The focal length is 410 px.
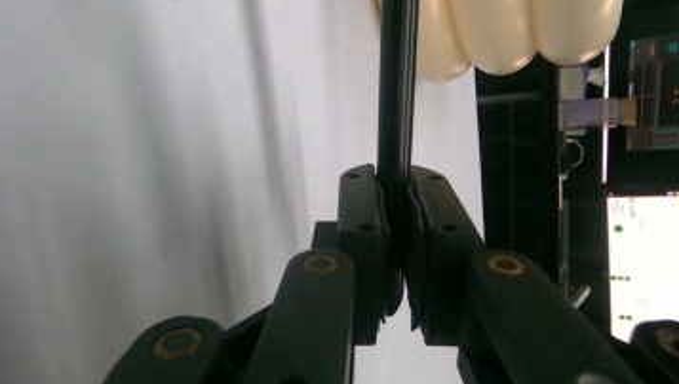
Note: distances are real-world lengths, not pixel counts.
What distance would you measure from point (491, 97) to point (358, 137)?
153.5 cm

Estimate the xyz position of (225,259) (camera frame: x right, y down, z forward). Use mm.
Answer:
(-29, 18, 108)

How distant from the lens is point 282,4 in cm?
13.1

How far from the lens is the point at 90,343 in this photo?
0.079m

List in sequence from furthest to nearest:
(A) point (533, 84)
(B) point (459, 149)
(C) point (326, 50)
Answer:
(A) point (533, 84), (B) point (459, 149), (C) point (326, 50)

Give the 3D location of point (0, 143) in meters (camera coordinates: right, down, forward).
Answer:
(-0.054, -0.008, 0.067)

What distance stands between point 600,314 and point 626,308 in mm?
98

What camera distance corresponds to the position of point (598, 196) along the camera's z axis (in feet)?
4.616

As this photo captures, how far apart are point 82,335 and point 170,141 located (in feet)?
0.139

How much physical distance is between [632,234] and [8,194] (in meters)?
1.662

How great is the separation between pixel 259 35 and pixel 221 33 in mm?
15

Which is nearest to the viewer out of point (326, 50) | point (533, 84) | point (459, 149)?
point (326, 50)

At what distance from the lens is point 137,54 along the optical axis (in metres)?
0.088

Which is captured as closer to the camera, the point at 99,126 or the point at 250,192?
the point at 99,126

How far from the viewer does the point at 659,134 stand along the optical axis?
1224 mm

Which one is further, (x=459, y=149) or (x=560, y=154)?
(x=560, y=154)

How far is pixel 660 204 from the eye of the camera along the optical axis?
1.302 meters

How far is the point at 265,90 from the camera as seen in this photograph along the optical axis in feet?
0.403

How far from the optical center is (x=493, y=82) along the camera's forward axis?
1.544 metres

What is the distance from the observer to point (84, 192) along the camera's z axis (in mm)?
78

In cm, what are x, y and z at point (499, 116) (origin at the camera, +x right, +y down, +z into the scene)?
(61.3, -28.7, 155.5)

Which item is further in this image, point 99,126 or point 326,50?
point 326,50

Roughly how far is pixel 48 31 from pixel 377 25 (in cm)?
14.6
